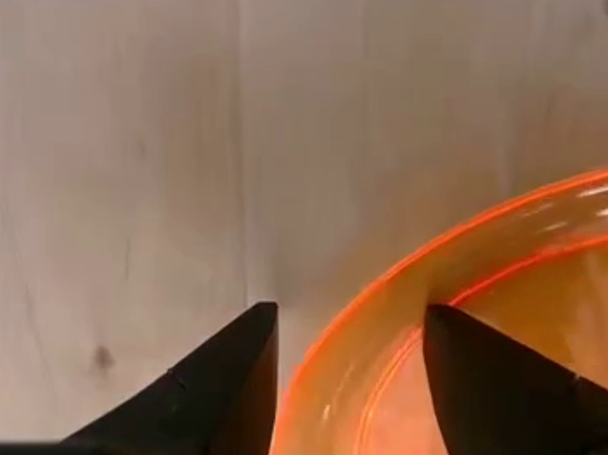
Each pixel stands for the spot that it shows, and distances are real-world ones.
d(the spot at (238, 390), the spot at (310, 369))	2.2 in.
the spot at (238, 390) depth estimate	2.8 in.
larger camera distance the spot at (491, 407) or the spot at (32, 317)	The spot at (32, 317).
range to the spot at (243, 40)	3.9 in.
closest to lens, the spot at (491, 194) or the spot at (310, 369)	The spot at (491, 194).
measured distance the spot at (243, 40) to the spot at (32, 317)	3.2 in.
